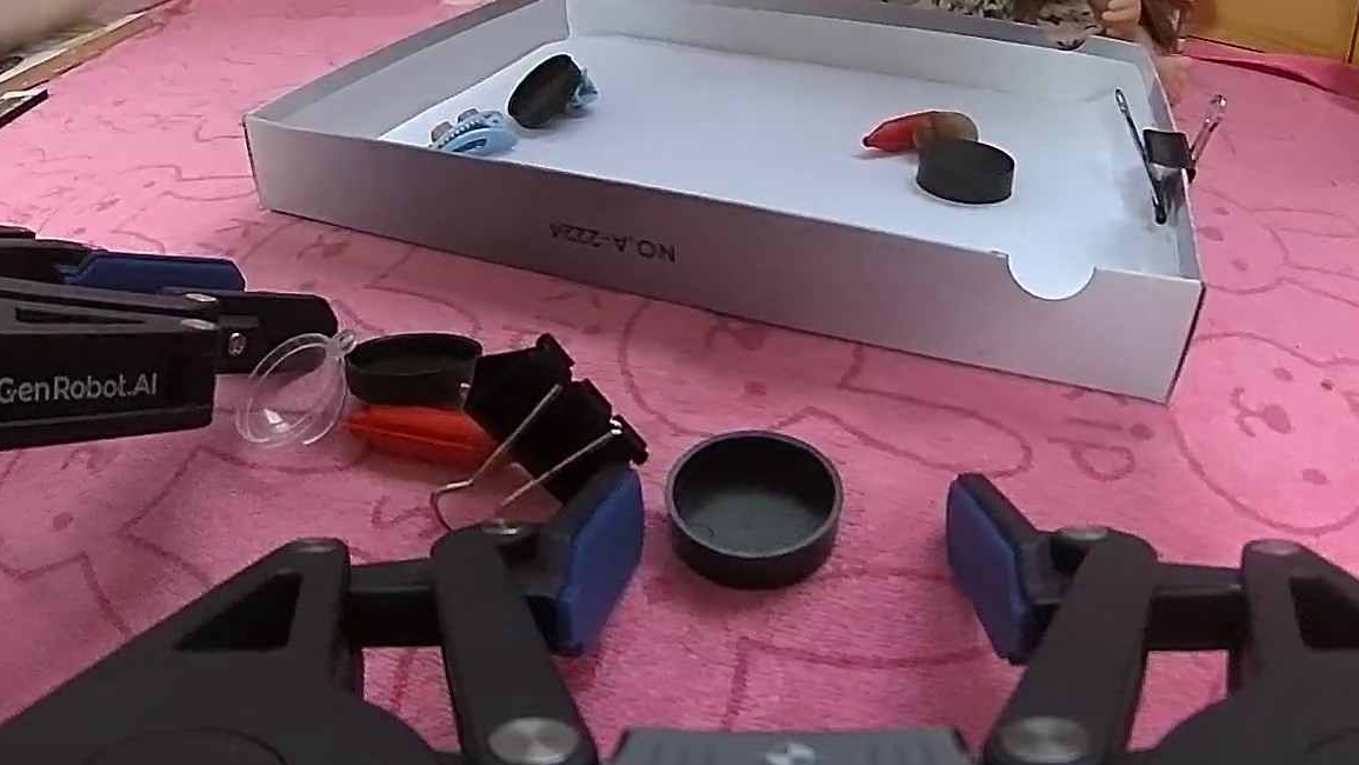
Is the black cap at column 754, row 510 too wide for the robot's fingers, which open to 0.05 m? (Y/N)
N
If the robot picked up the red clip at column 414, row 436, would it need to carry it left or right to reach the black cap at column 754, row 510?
right
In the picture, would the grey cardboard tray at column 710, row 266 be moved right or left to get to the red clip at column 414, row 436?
left
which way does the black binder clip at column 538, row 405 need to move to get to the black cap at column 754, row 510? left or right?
right
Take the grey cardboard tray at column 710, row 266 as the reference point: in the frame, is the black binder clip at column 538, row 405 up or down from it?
down
